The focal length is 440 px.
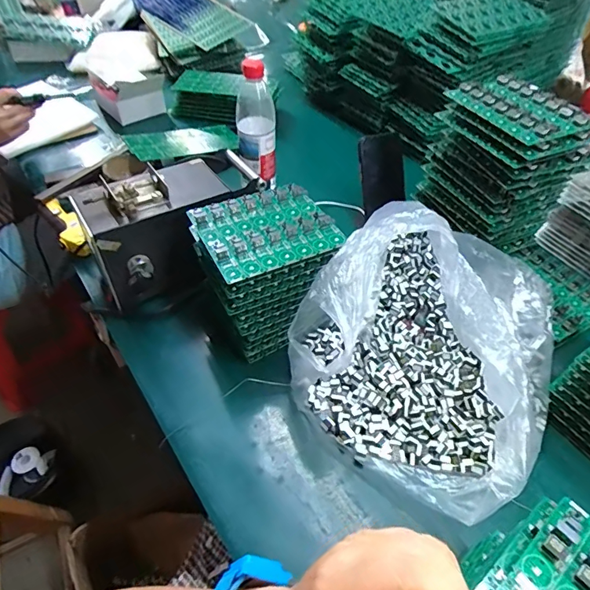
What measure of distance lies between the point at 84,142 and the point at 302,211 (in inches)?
23.29

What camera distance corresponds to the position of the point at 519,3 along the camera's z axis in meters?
0.786

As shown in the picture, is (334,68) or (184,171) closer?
(184,171)

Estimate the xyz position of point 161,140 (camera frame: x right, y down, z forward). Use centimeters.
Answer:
(-25.2, -29.3, 82.5)

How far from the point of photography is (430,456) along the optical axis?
0.472 meters

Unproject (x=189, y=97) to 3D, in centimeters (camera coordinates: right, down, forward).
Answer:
(-23.5, -44.0, 96.7)

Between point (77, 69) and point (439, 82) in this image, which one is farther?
point (77, 69)

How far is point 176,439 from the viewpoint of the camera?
18.99 inches

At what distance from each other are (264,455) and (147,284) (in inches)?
10.14

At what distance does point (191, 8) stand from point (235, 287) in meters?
0.987

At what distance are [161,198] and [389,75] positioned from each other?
0.563 m

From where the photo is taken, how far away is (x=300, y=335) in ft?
1.795

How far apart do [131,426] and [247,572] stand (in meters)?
0.919

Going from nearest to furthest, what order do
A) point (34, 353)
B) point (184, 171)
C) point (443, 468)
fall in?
point (443, 468), point (184, 171), point (34, 353)

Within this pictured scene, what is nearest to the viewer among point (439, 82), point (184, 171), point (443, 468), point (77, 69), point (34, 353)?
point (443, 468)

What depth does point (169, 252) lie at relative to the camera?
56.4 cm

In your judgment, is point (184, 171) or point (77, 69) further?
point (77, 69)

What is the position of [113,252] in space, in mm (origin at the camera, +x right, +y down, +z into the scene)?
(-221, -52, 531)

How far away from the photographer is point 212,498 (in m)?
0.450

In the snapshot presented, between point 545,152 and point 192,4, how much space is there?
0.988 m

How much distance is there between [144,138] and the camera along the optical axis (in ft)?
2.671

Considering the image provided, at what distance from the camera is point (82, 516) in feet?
2.921

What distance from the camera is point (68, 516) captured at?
0.874 meters
